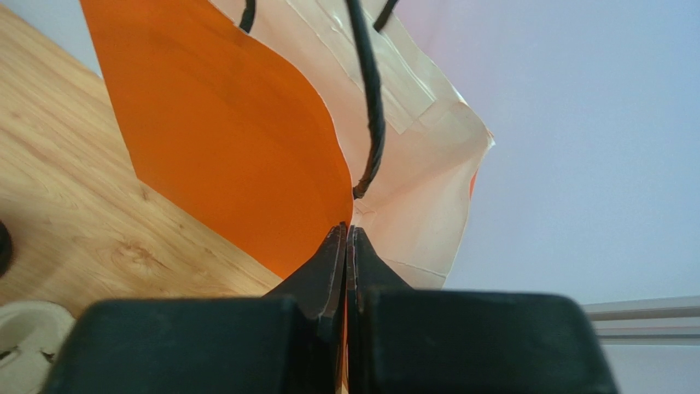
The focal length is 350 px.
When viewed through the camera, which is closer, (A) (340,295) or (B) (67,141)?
(A) (340,295)

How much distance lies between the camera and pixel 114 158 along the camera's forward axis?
0.42 metres

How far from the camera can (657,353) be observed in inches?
12.62

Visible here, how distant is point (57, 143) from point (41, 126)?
24 millimetres

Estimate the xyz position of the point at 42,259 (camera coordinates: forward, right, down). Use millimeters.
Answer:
(351, -305, 64)

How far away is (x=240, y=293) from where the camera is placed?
442 mm

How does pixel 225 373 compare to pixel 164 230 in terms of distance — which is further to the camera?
pixel 164 230

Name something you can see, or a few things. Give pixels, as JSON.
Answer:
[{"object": "orange paper bag", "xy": [221, 139]}]

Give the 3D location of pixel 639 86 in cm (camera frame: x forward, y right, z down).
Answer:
(23.2, 19.6, -7.2)

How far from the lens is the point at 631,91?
0.23 m

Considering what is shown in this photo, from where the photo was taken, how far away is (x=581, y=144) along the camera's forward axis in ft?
0.88

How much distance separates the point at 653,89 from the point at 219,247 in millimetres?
444

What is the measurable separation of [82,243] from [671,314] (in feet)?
1.92

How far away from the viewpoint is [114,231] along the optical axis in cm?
39.2

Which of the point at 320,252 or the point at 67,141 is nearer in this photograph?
the point at 320,252

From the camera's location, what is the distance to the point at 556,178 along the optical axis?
29.5 centimetres

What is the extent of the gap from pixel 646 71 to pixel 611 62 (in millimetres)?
20

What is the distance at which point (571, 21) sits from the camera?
0.749 ft
